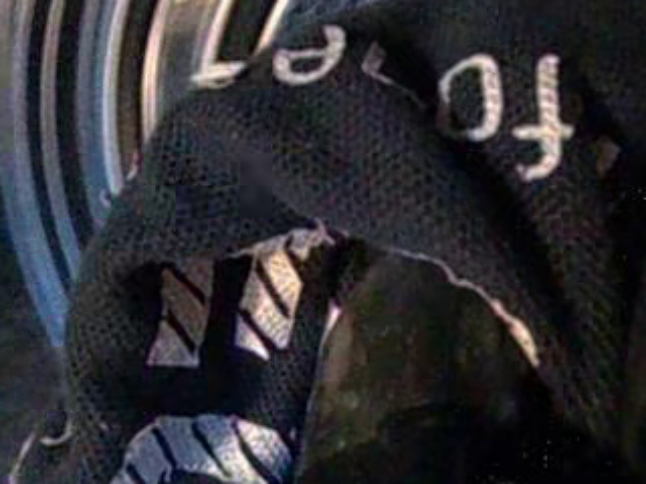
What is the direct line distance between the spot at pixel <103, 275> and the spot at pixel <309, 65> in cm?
3 cm
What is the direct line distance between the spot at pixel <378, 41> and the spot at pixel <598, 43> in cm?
2 cm
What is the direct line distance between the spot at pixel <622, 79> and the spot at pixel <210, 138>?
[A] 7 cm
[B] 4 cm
B
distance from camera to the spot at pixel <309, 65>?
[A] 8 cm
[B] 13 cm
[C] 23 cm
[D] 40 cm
A
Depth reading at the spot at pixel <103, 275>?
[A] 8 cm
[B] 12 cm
A
